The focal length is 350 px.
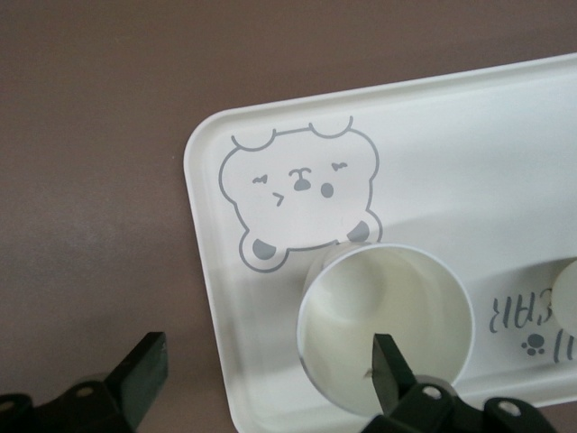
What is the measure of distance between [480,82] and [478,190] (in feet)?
0.230

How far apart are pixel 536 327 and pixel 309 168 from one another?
18.9 cm

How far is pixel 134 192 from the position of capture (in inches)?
8.89

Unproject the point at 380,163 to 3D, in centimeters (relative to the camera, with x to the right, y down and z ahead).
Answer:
(5.8, -3.7, 22.7)

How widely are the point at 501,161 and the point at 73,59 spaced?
28.5cm

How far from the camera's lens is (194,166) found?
0.219 m

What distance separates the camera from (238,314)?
0.229 meters

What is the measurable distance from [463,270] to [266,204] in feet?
0.455

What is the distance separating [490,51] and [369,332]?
0.200m

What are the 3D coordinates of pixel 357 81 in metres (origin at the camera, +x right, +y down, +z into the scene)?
(0.043, -0.090, 0.226)

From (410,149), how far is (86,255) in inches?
8.78

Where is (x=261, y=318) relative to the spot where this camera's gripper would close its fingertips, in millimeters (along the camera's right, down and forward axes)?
(-9, 3, 66)

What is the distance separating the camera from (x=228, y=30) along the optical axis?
0.222 m

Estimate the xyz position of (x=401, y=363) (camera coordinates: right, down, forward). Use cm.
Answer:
(3.9, 5.1, 12.2)

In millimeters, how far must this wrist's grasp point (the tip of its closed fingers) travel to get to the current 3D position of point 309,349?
19

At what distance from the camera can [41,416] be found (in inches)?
4.00

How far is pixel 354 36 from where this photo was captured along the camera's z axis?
8.83 inches

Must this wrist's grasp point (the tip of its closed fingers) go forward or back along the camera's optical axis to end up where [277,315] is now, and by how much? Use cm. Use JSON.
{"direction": "forward", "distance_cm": 6.6}

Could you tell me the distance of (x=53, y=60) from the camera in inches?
8.67

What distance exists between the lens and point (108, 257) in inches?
8.95

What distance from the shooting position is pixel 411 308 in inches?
8.21

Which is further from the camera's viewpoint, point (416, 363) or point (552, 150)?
point (552, 150)

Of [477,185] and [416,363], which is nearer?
[416,363]

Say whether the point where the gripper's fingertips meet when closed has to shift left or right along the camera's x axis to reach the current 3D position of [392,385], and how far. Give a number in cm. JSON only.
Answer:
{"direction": "right", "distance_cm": 4.4}

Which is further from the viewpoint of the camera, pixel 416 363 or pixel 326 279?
pixel 326 279
